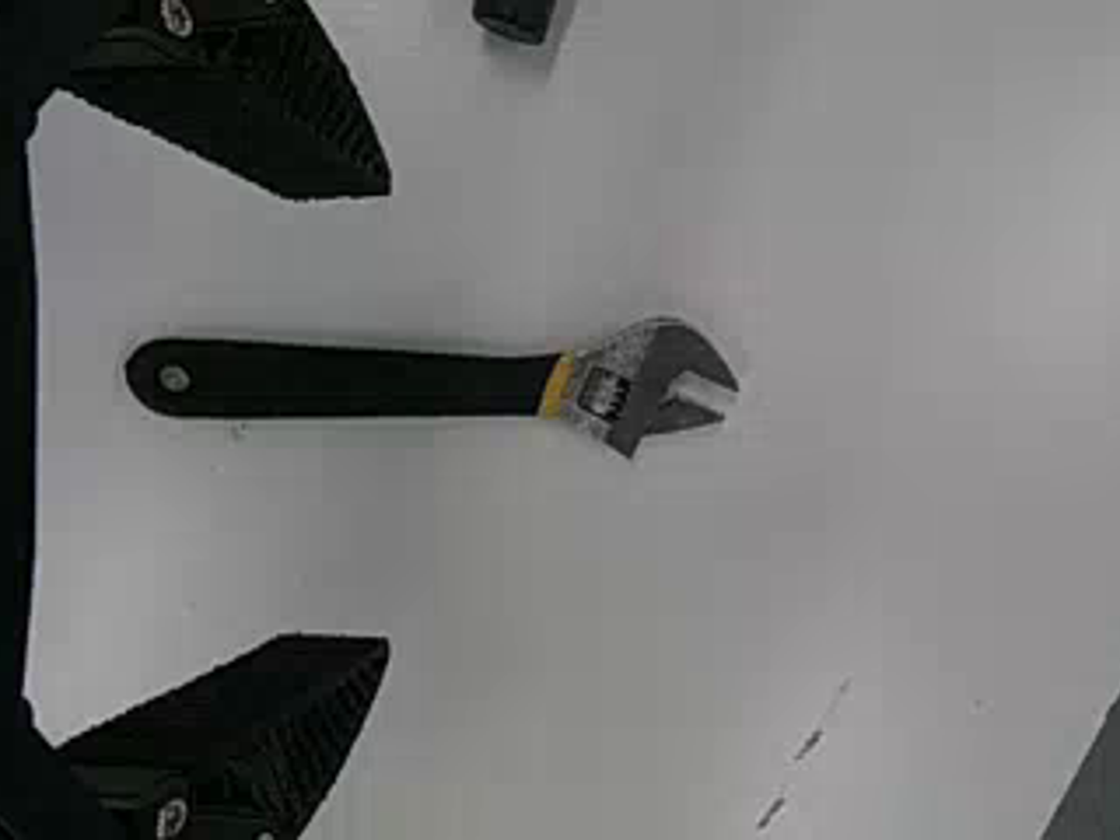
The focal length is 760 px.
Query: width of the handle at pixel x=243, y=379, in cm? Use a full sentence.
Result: The real width of the handle at pixel x=243, y=379 is roughly 2.1 centimeters.
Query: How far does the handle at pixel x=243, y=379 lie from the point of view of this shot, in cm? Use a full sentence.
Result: The handle at pixel x=243, y=379 is at a depth of 24.0 centimeters.
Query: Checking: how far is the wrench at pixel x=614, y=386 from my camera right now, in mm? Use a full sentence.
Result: The camera is separated from the wrench at pixel x=614, y=386 by 257 millimeters.
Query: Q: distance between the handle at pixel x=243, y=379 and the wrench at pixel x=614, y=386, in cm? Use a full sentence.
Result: The real-world distance between the handle at pixel x=243, y=379 and the wrench at pixel x=614, y=386 is approximately 11.8 centimeters.
